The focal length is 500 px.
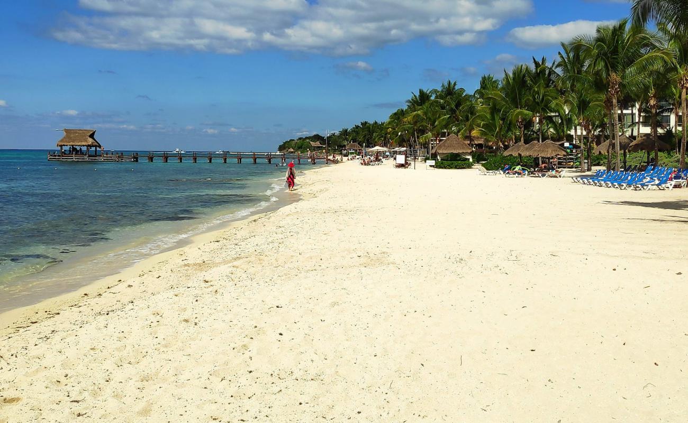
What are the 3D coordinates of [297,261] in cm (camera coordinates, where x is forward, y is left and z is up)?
(827, 78, -83)

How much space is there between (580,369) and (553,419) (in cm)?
81

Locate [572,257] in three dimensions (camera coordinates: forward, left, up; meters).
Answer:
(7.41, -3.41, -0.69)

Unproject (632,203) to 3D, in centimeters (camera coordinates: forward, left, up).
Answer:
(1448, -839, 24)

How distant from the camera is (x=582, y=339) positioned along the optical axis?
15.1 ft

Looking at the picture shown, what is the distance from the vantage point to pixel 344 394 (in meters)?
3.87

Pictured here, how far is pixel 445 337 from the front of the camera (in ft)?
15.7

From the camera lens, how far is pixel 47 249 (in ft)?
39.9

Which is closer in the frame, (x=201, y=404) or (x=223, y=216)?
(x=201, y=404)

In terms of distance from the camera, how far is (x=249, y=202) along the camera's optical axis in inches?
915

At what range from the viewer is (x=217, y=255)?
9805 mm

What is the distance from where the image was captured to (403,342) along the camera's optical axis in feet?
15.5

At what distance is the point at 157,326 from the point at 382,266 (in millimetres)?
3315

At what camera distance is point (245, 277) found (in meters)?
7.46

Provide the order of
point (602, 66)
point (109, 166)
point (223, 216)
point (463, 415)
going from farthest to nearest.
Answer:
point (109, 166), point (602, 66), point (223, 216), point (463, 415)

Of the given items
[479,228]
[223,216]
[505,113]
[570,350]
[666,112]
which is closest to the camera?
[570,350]

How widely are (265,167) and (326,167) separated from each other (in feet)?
60.4

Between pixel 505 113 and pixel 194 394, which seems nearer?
pixel 194 394

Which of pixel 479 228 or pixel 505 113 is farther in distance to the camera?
pixel 505 113

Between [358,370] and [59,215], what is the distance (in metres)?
18.6

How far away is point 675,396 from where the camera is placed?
11.9 ft

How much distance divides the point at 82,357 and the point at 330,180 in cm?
3025

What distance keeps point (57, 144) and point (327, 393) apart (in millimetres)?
89552
